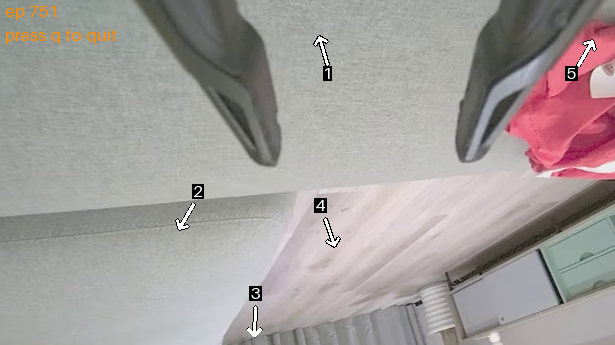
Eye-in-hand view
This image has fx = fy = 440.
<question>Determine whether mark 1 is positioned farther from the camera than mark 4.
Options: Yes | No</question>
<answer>No</answer>
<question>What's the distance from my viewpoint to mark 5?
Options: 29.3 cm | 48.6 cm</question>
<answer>29.3 cm</answer>
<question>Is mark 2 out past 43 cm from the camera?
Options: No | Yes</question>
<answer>Yes</answer>
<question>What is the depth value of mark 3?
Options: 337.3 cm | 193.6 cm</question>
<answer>337.3 cm</answer>
